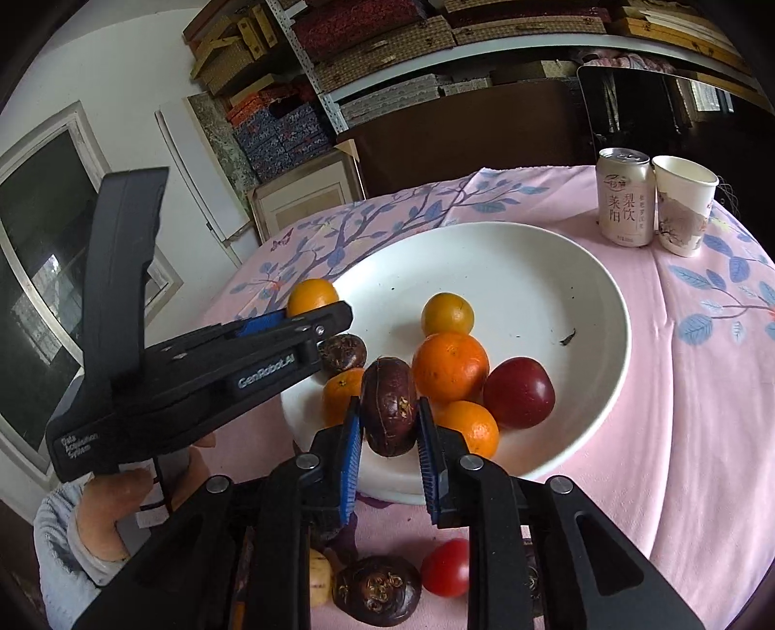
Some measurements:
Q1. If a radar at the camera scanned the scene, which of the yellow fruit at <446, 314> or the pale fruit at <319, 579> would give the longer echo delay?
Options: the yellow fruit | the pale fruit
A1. the yellow fruit

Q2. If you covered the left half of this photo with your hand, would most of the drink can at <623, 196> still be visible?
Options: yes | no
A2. yes

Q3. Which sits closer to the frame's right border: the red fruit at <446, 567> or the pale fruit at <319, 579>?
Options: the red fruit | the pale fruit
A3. the red fruit

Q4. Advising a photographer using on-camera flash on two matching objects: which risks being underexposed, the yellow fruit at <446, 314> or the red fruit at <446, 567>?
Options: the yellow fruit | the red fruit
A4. the yellow fruit

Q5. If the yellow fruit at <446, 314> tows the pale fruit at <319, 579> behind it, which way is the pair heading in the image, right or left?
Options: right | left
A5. right

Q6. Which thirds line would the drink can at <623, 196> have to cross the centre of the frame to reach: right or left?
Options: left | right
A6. left

